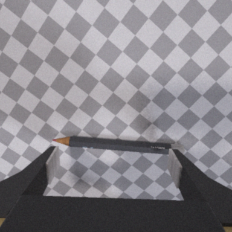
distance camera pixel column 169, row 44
0.127 metres.
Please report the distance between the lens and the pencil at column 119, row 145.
0.143 metres.
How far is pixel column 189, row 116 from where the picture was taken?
0.145 metres.
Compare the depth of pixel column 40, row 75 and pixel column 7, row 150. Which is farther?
Pixel column 7, row 150.
